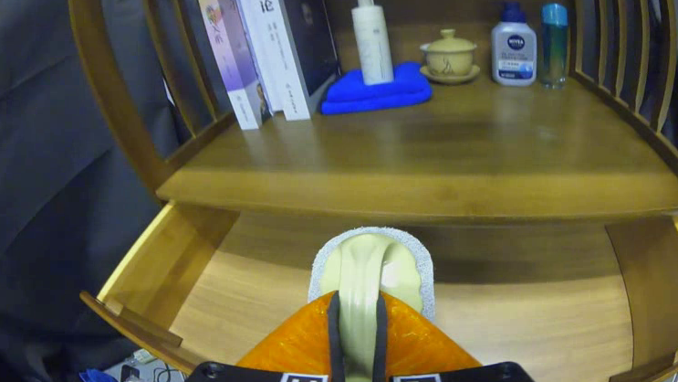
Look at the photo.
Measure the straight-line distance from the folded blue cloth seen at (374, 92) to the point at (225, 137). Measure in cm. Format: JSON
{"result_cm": 20.3}
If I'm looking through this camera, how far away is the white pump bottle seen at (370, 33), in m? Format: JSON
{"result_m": 0.329}
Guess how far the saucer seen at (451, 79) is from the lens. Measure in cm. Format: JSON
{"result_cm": 34.8}
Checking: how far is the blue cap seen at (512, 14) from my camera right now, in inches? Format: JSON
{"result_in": 10.4}
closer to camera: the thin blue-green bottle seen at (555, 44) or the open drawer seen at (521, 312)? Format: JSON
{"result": "open drawer"}
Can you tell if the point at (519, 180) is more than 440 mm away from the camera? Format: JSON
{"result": false}
